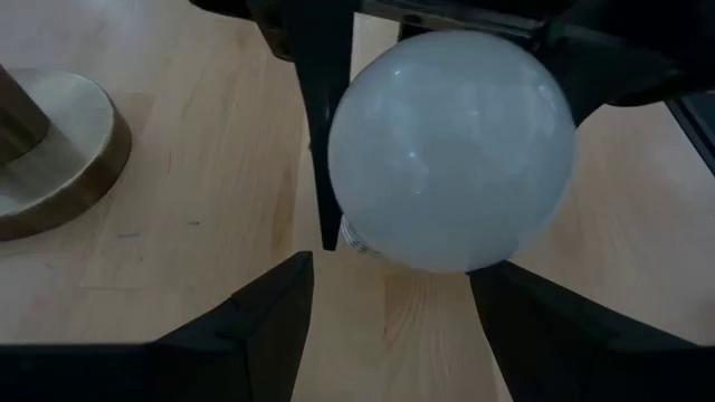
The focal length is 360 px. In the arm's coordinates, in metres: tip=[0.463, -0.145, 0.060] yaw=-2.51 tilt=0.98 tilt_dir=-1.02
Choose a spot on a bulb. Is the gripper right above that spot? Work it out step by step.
Bulb: pixel (453, 166)
Where the gripper would land: (393, 267)
Error right in the image ≈ 0.004 m
Error up in the image ≈ -0.002 m
Image right, in the arm's axes = (cos(yaw), sin(yaw)) = (cos(-2.51), sin(-2.51)) = (-0.807, -0.590)
Image up, in the arm's axes = (-sin(yaw), cos(yaw)) = (0.590, -0.807)
Move = error right × image right + error up × image up = 0.004 × (-0.807, -0.590) + (-0.002) × (0.590, -0.807) = (-0.004, -0.001) m
New position = tip + move = (0.463, -0.145) + (-0.004, -0.001) = (0.459, -0.146) m
Length of the move = √((-0.004)² + (-0.001)²) = 0.004 m
Lined up (within 0.02 m)? 0.004 < 0.02, so yes
